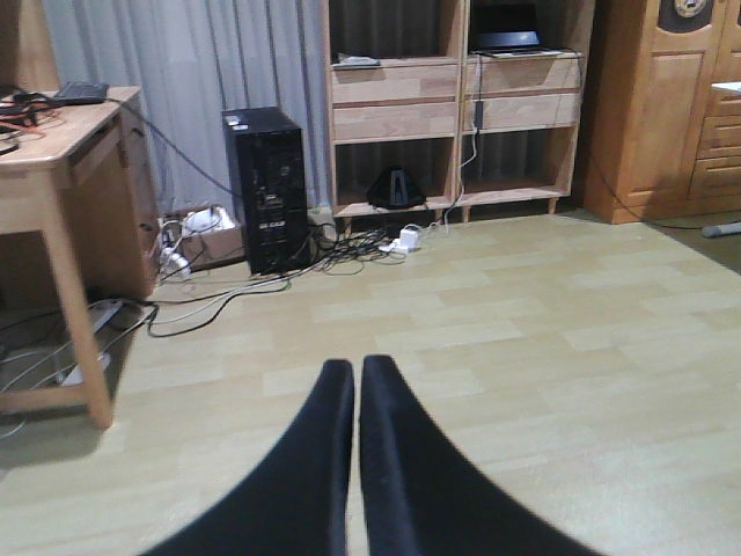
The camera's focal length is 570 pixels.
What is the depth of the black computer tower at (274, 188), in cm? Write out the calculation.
Actual size ≈ 25.1 cm
Opposite edges: (239, 193), (305, 184)
Size in the image = √((305 − 239)² + (193 − 184)²) = 67 px
Distance = focal length × actual size / size in the image = 570 × 25.1 / 67 = 213.5 cm
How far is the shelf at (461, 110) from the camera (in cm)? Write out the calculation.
Actual size ≈ 114.9 cm
Opposite edges: (329, 110), (580, 110)
Size in the image = 580 − 329 = 251 px
Distance = focal length × actual size / size in the image = 570 × 114.9 / 251 = 260.9 cm
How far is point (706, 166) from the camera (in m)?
2.695
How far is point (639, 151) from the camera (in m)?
2.587
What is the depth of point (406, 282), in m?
2.235
